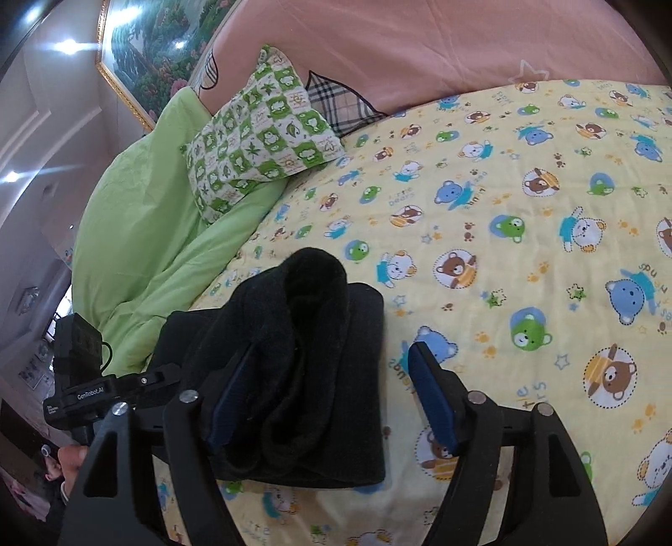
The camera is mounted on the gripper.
1. What's the camera's distance to the point at (248, 85) (inches)? Just the number.
13.5
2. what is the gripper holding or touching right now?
maybe the black cloth
3. For the point at (330, 337) and the point at (257, 119), which is farther from the camera?
point at (257, 119)
4. Which is nearer to the camera, would you say: the green quilt near (139, 235) or the checked pillow near (261, 135)?
checked pillow
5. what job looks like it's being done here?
folding a piece of clothing or cloth
6. Does the camera see the bed near (525, 177) from a shorter distance than the point at (398, 423)? Write 1 for yes and 0 for no.
0
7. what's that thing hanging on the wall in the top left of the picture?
it's a painting with a gold frame.
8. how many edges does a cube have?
twelve
